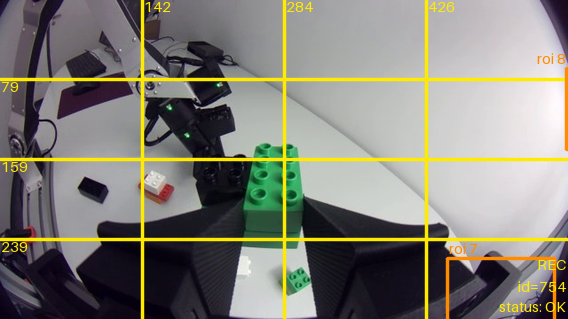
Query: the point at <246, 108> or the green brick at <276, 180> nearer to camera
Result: The green brick at <276, 180>
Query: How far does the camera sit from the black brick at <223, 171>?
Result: About 12.1 centimetres
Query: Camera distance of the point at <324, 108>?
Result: About 77.3 centimetres
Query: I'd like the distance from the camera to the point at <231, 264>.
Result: About 7.2 centimetres
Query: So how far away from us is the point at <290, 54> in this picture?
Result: About 78.5 centimetres
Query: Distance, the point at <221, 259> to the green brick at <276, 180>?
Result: About 6.0 centimetres
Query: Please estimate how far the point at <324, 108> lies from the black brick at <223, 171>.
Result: About 71.2 centimetres
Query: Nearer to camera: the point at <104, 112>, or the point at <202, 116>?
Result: The point at <202, 116>
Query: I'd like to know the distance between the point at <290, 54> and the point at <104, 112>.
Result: About 73.3 centimetres
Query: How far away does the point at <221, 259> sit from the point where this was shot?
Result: About 6.0 centimetres
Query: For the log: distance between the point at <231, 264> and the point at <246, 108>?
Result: About 62.7 centimetres
